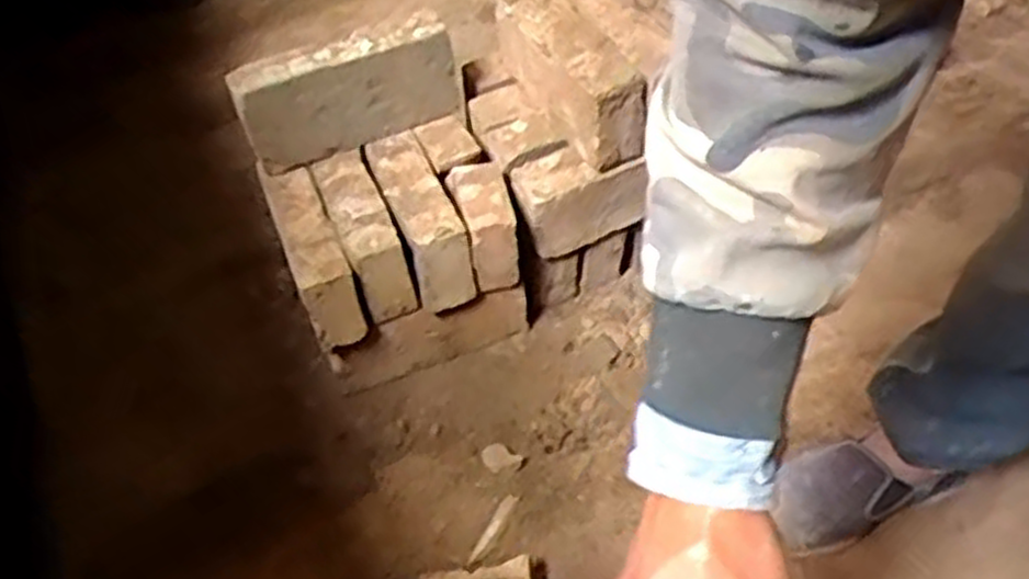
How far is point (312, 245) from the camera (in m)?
0.947
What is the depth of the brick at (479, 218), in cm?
98.6
